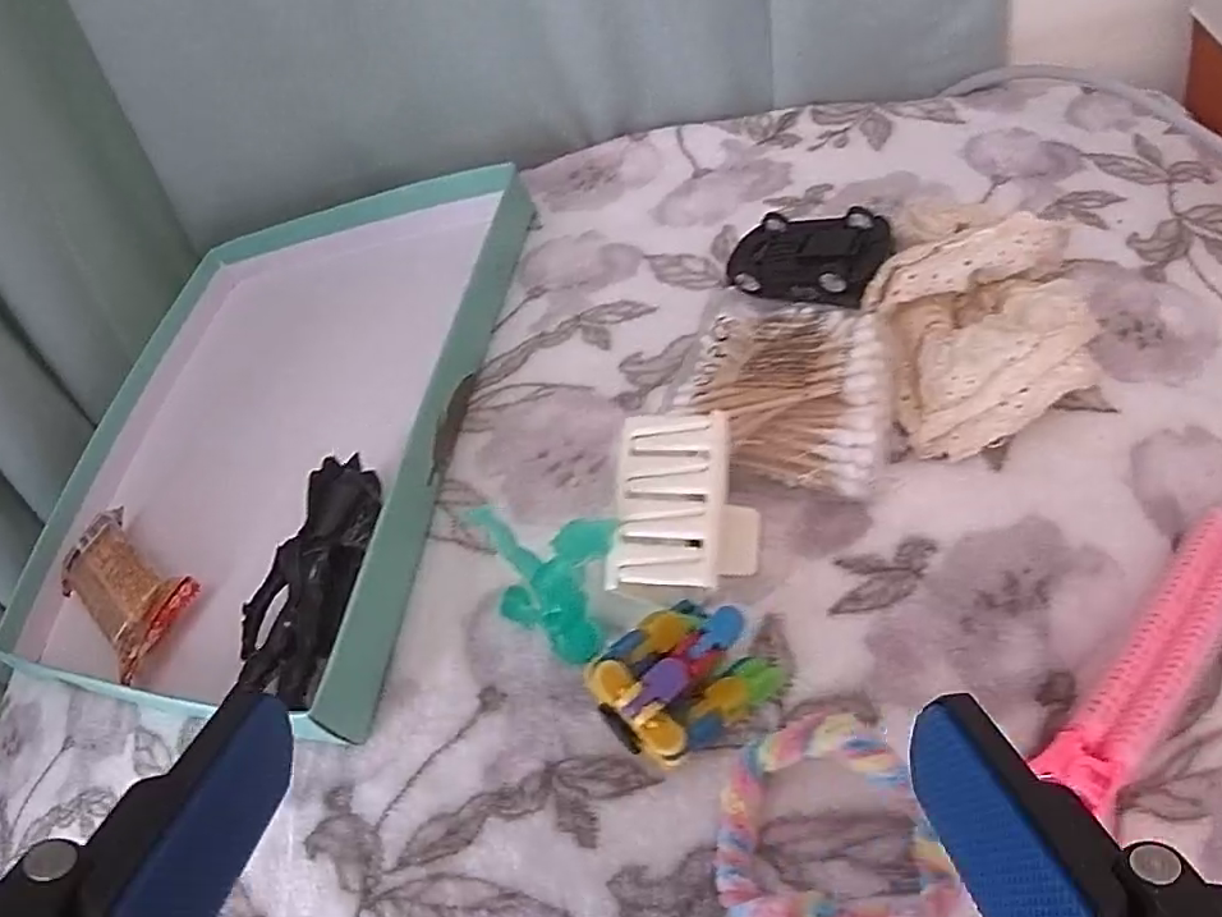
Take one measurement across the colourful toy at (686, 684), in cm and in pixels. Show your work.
Actual size ≈ 3.8 cm
Endpoints: (641, 621), (723, 737)
Apparent size = sqrt((723 - 641)^2 + (737 - 621)^2) = 142 px
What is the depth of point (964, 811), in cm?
8.5
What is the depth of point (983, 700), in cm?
19.0
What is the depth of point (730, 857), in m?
0.183
